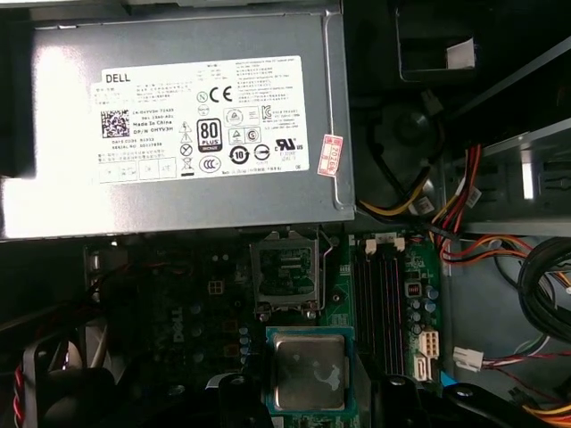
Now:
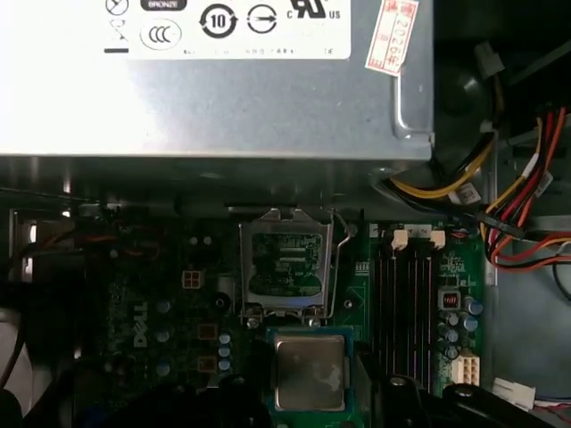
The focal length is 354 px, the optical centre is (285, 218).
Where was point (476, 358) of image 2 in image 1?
[435, 332]
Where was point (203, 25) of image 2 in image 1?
[231, 157]
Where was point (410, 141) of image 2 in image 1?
[343, 210]
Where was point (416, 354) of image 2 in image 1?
[390, 333]
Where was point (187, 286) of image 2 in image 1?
[213, 293]
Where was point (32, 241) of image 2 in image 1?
[96, 267]
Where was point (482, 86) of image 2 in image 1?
[429, 121]
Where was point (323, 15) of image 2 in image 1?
[293, 148]
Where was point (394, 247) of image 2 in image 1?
[367, 252]
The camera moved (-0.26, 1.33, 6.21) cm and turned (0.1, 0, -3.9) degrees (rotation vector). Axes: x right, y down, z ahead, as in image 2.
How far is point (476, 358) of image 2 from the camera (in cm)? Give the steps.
Match in image 1: (435, 332)
Lens distortion: small
Without the rotation = (435, 332) rotated by (-0.1, 0, 3.9) degrees = (427, 343)
Shift in x = 427 - 476 = -49 px
Pixels from centre = 427 - 285 = 142 px
Depth = (focal length * move right - pixels from centre * move ahead) / shift = (354 * (-0.26) - 142 * 6.21) / (-49) = (-92.04 - 881.82) / (-49) = -973.86 / (-49) = 19.9 cm
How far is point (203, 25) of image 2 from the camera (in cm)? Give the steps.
Match in image 1: (231, 157)
Lens distortion: small
Without the rotation = (231, 157) rotated by (-0.1, 0, 3.9) degrees = (235, 154)
Shift in y = 154 - 25 = 129 px
Pixels from centre = 154 - 218 = -64 px
Depth = (focal length * move down - pixels from centre * move ahead) / shift = (354 * 1.33 - (-64) * 6.21) / 129 = (470.82 - (-397.44)) / 129 = 868.26 / 129 = 6.7 cm
